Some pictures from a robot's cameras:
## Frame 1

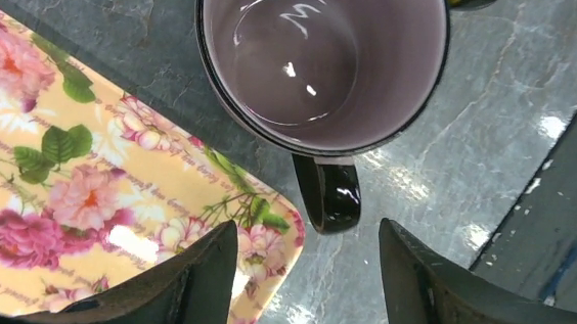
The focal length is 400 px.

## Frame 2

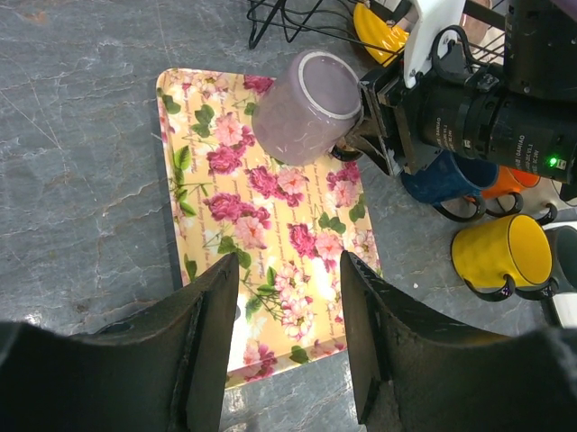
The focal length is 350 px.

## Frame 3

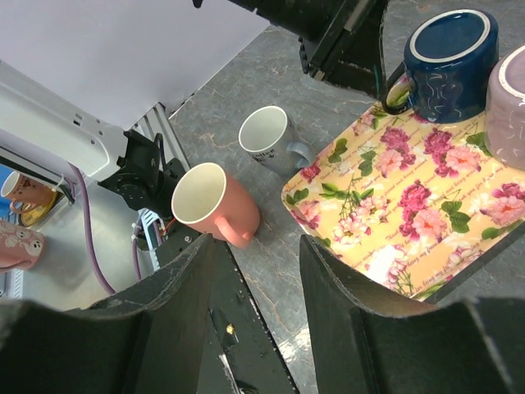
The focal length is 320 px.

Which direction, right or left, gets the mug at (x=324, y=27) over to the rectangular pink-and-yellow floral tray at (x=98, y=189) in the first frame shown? Left
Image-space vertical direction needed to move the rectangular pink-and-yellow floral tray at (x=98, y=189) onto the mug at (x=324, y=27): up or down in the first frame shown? Up
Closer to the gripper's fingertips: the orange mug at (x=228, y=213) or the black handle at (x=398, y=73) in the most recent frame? The orange mug
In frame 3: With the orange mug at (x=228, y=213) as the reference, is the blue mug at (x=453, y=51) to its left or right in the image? Right
